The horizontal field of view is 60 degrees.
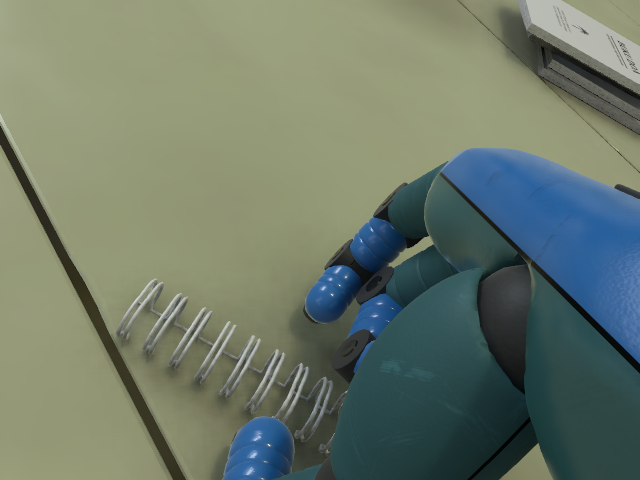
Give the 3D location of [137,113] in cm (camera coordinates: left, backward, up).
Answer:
(7.4, -22.4, 5.1)

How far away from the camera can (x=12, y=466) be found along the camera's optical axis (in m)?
0.13

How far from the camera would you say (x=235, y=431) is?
0.520ft

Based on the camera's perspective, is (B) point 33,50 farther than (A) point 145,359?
Yes

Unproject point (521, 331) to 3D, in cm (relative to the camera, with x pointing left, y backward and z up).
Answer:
(-2.9, -7.9, -1.3)

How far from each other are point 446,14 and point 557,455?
440 mm

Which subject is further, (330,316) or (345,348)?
(330,316)

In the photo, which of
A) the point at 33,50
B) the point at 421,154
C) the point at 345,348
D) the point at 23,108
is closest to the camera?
the point at 345,348

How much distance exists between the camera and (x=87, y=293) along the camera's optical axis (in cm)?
16.7

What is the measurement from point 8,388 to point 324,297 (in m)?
0.09

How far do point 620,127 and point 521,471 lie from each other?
361mm

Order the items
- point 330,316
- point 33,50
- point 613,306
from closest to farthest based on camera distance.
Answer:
point 613,306 → point 330,316 → point 33,50

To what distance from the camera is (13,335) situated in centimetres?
14.9

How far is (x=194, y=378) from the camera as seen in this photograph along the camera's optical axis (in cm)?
15.7

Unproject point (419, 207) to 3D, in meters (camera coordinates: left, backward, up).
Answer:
(-0.027, -0.152, 0.009)

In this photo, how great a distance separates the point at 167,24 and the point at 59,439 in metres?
0.21

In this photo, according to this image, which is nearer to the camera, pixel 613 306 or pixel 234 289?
pixel 613 306

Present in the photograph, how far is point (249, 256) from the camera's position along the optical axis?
202mm

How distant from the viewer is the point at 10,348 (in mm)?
147

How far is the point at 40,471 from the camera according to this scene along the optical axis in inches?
5.21

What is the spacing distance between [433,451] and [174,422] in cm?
9.1

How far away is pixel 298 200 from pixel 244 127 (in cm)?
4.5

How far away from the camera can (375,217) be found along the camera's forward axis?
181 mm
